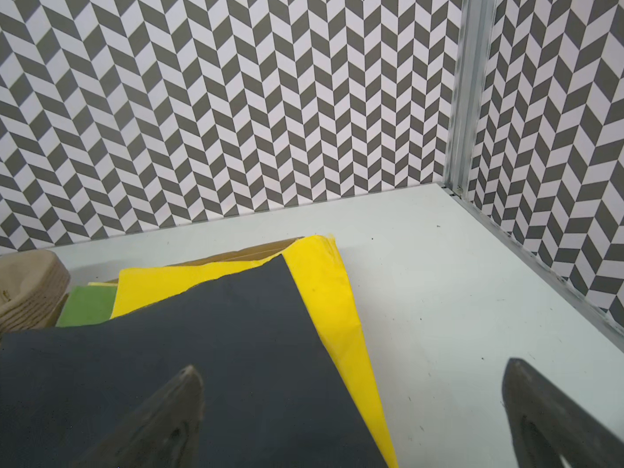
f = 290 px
Prompt: How far is the fingertip position from the yellow paper sheet at <328, 288> in centimetres?
Response: About 14.4 centimeters.

Prompt: Determine if the green paper sheet at <91, 305> is positioned left of the end effector. Return a boolean.
Response: True

Prompt: How far forward is the green paper sheet at <91, 305>, measured from the fingertips along where the gripper points in centimetres?
Response: About 11.9 centimeters.

